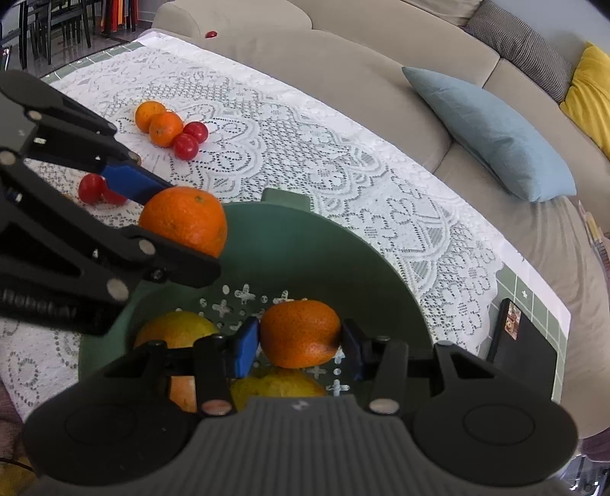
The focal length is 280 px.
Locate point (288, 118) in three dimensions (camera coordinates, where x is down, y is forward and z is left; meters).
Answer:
(-0.209, 0.399, 0.019)

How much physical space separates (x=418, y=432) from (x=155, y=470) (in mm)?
48

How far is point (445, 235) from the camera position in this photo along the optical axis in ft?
1.117

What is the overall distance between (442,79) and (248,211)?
2.109 ft

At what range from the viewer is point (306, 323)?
0.135m

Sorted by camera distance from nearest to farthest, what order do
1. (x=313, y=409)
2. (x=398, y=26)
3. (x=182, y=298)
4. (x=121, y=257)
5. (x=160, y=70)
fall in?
(x=313, y=409), (x=121, y=257), (x=182, y=298), (x=160, y=70), (x=398, y=26)

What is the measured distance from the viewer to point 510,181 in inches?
17.03

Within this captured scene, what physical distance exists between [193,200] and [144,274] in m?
0.048

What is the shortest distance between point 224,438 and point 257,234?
0.156m

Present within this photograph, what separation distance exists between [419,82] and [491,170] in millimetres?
271

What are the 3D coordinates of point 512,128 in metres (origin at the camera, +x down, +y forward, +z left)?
(-0.267, 0.429, -0.441)

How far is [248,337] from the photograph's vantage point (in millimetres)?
118

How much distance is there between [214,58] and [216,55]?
18 mm

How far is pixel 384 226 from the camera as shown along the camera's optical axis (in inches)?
12.52

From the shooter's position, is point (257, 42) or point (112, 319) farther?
point (257, 42)

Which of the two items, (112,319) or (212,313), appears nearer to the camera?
(112,319)

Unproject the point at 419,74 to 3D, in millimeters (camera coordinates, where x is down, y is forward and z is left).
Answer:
(-440, 544, -287)

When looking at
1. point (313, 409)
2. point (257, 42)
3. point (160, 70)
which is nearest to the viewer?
point (313, 409)

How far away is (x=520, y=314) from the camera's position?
0.285m

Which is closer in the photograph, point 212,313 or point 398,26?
point 212,313

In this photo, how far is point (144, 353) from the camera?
81mm

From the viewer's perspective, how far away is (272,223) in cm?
18.6

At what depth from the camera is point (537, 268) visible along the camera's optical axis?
39.8 centimetres
